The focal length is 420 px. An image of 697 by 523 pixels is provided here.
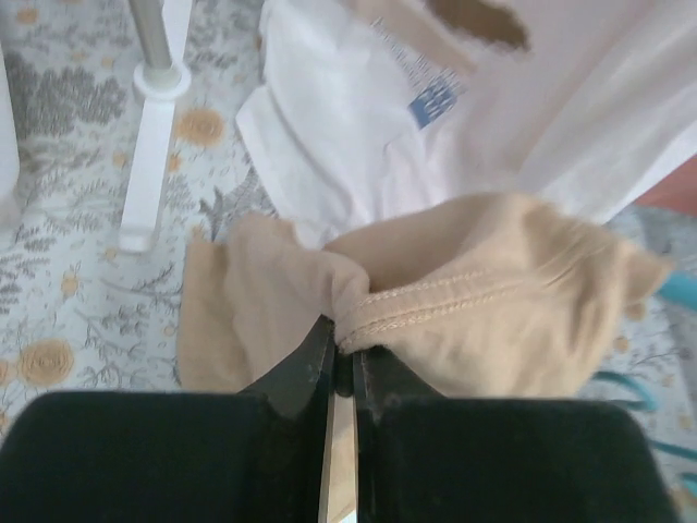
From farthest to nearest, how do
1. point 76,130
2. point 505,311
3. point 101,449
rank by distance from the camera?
1. point 76,130
2. point 505,311
3. point 101,449

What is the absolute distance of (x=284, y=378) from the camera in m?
0.09

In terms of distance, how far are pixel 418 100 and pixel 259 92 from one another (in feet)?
0.57

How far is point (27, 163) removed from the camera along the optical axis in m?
0.39

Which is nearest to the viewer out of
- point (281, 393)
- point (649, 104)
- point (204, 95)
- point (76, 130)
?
point (281, 393)

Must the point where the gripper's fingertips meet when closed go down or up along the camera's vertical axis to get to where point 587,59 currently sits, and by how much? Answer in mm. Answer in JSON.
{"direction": "up", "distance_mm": 166}

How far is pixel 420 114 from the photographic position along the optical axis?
0.47 m

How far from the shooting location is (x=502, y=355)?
0.13 metres

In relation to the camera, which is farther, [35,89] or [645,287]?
[35,89]

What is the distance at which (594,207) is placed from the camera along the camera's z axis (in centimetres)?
30.1

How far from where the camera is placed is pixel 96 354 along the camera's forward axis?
0.35m

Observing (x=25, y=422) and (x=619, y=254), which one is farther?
(x=619, y=254)

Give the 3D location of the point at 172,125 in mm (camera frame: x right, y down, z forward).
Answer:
(-180, -142, 423)

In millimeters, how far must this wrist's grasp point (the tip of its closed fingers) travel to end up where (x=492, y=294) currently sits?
53

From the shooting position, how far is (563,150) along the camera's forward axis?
31.0 cm

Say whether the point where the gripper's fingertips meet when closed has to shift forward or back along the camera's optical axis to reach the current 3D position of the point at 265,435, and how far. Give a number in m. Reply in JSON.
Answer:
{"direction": "back", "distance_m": 0.110}

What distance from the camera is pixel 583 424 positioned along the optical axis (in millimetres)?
34

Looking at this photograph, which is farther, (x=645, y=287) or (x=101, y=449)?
(x=645, y=287)

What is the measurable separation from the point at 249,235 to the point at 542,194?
0.24m

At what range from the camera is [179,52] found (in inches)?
17.63

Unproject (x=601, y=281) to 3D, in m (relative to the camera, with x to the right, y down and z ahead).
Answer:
(0.087, 0.005, 0.146)

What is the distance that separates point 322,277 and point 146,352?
11.26 inches

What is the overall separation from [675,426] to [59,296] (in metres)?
0.64

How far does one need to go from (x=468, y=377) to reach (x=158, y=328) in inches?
12.69

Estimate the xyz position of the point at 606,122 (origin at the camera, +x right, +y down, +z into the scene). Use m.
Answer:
(0.169, -0.096, 0.278)

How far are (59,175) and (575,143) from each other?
44.5 centimetres

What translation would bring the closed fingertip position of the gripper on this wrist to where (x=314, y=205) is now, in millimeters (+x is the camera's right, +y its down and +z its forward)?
(-35, -83, 294)
